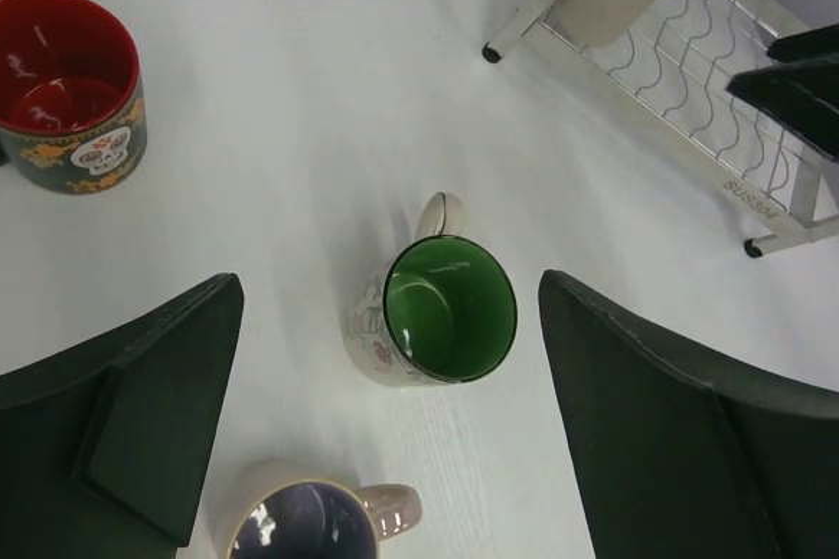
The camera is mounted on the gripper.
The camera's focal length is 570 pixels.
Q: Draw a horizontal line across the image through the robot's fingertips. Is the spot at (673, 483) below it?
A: yes
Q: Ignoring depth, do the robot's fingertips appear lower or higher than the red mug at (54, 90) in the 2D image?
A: lower
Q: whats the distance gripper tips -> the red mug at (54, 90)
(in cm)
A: 41
